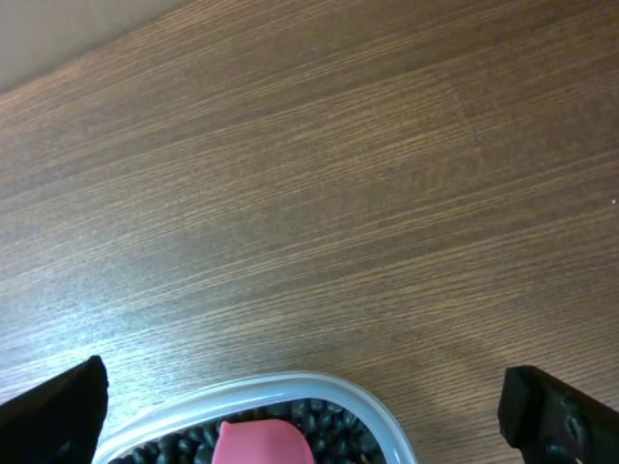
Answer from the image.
The pink scoop, left or right of the fingertips, and how much? Answer in meters. No need to be exact.
0.02 metres to the left
Along the direction of approach, how far does the pink scoop lie ahead of the tips? Answer in meters. No need to be exact.
about 0.06 metres
What is the up/down distance the TCP must travel in the tool frame to align with the pink scoop? Answer in meters. No need to be exact.
0.09 metres down
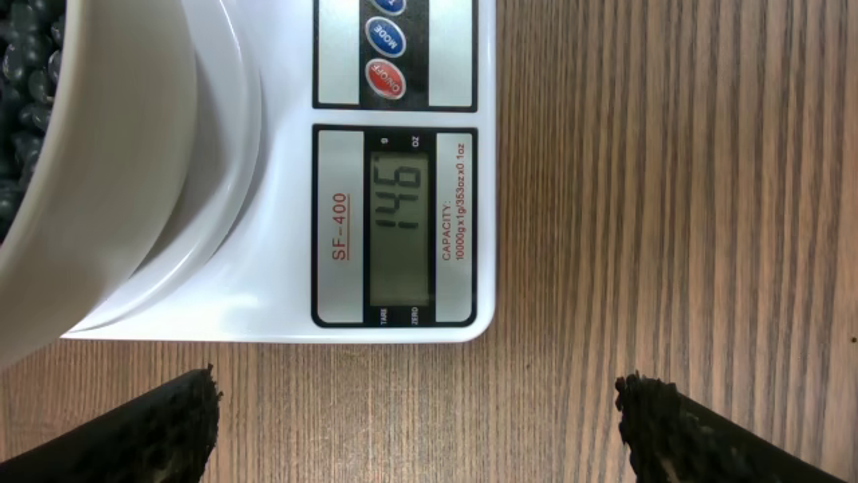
The scale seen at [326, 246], left or right of the fingertips, and how much? Answer in meters. No need to be exact.
0.03 metres to the left
Along the direction of approach, how far does the display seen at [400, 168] lie ahead of the tips? Answer in meters. No need to be exact.
about 0.07 metres
What is the up/down distance the TCP must travel in the tool frame to align with the display? Answer in meters. No need to be exact.
0.03 metres up
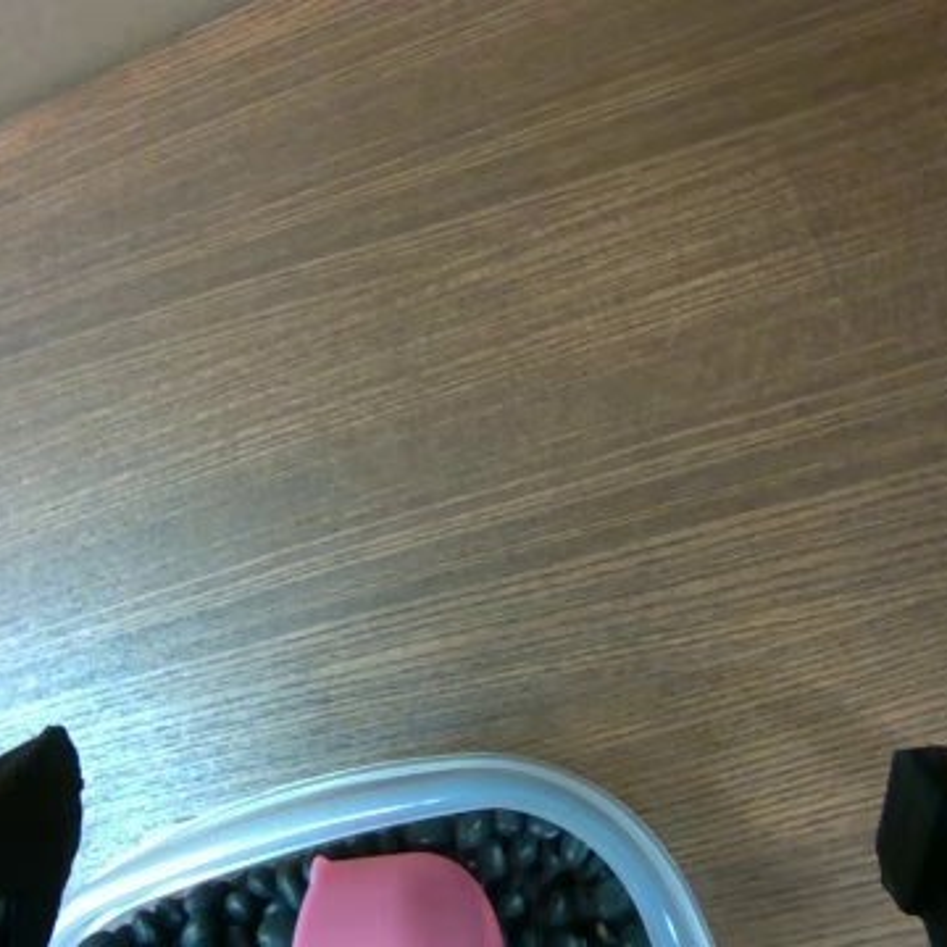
The pink scoop, left or right of the fingertips, and how much? Answer in meters. No need to be exact.
0.02 metres to the left
Along the direction of approach, how far does the pink scoop lie ahead of the tips? Answer in meters. No need to be exact.
about 0.06 metres
What is the up/down distance the TCP must travel in the tool frame to align with the pink scoop? Answer in meters. No need to be exact.
0.09 metres down
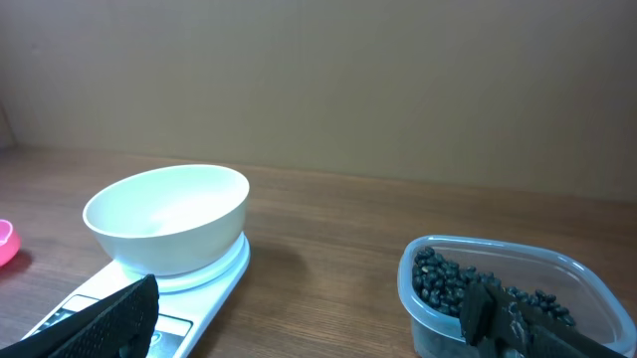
The white scale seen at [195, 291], left or right of the fingertips, and how much? Answer in meters. No need to be exact.
0.12 metres to the left
Along the direction of approach, how far does the white scale lie ahead of the tips? Answer in meters. No need to be exact.
about 0.17 metres
